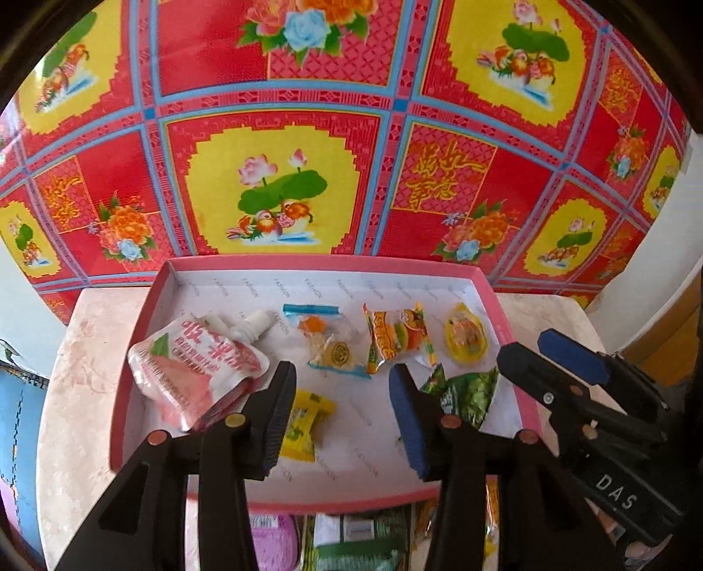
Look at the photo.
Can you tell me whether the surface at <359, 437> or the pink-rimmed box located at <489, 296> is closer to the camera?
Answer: the surface at <359, 437>
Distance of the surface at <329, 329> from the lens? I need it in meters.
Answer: approx. 0.201 m
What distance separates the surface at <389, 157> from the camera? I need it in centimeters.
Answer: approx. 14.9 cm
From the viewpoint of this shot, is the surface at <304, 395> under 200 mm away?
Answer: yes
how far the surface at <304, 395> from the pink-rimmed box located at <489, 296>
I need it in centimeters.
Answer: approx. 17.4 cm
